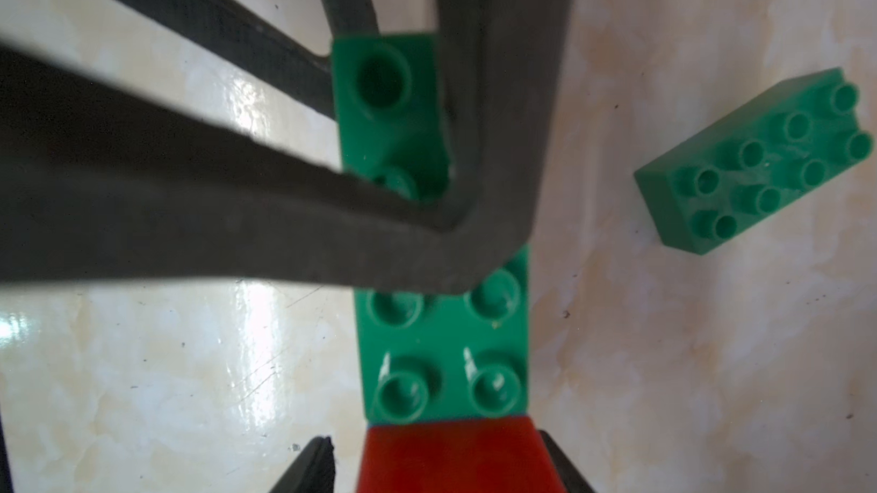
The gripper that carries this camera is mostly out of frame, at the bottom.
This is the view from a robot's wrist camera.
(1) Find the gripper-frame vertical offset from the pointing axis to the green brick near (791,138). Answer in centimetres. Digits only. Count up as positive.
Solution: 6.7
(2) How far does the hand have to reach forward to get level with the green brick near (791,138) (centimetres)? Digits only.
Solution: 5.9
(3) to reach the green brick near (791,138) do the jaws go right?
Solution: yes
